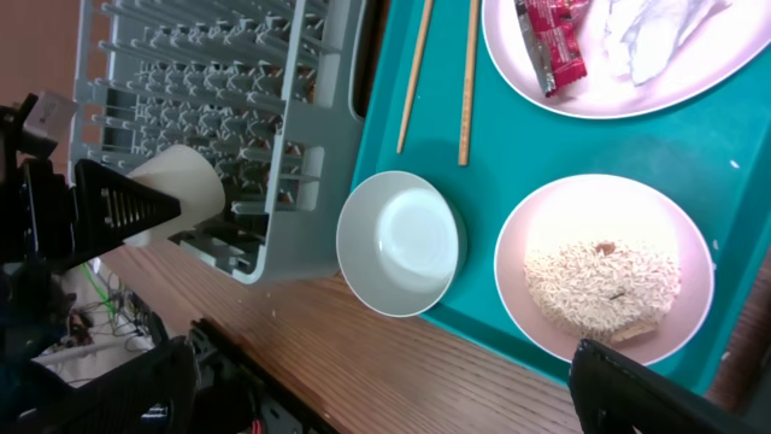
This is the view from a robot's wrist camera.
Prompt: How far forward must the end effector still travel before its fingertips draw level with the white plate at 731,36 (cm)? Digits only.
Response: 17.6

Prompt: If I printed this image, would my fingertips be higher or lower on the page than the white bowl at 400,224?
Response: lower

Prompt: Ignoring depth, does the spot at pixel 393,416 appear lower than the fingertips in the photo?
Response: yes

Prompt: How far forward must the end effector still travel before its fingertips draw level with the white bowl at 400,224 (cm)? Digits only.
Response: 25.8

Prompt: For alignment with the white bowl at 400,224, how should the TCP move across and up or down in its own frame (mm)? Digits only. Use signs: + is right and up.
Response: 16, -89

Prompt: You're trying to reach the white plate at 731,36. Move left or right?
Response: right

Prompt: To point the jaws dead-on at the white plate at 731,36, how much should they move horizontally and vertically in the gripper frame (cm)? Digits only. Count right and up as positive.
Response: 20.1, 7.2

